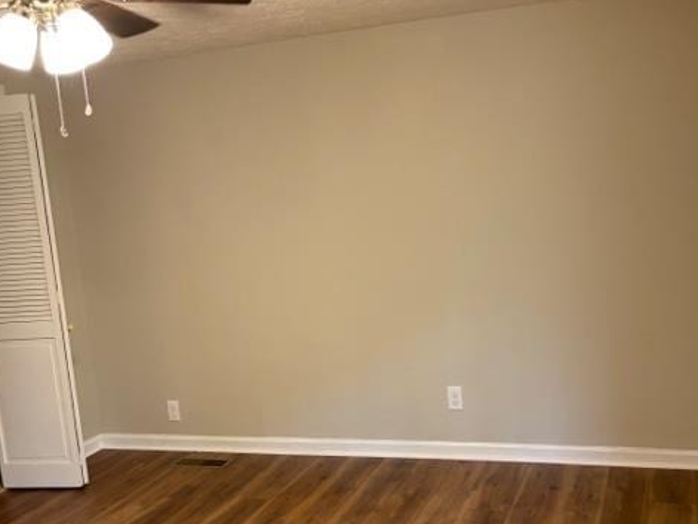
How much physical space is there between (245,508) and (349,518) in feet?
1.83

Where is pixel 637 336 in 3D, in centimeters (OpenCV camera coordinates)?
(142, 37, 372)

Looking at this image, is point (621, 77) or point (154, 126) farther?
point (154, 126)

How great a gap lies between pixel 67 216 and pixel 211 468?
5.69ft

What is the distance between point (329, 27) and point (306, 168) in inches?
29.1

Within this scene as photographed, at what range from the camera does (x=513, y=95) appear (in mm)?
3807

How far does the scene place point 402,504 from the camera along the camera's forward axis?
3.60 m

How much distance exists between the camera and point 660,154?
359 centimetres

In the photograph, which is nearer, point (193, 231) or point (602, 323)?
point (602, 323)

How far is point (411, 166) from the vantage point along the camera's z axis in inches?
158

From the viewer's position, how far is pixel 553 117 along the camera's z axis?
3.75 m

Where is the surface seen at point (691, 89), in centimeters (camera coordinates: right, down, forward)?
(158, -80, 352)

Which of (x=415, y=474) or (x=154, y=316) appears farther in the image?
(x=154, y=316)

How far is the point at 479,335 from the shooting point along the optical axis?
3.99m

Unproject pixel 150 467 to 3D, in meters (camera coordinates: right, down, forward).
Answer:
(-1.13, 1.17, 4.45)

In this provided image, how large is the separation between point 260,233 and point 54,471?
5.56 feet

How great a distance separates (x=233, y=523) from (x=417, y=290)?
4.83ft

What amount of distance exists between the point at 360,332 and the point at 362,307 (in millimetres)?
141

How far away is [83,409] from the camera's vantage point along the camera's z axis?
477 centimetres

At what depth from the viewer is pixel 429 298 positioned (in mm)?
4060

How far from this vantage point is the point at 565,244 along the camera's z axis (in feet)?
12.4
